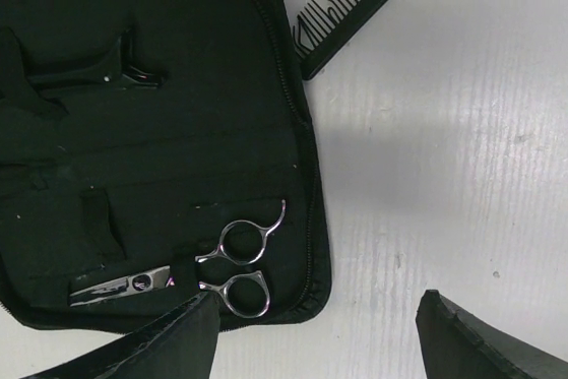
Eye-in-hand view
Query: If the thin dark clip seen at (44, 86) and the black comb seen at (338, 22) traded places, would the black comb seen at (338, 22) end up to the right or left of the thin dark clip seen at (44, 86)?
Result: left
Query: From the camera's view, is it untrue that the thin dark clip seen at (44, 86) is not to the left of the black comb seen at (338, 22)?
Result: yes
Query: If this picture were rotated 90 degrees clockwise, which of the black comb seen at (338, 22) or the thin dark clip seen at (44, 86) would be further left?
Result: the thin dark clip
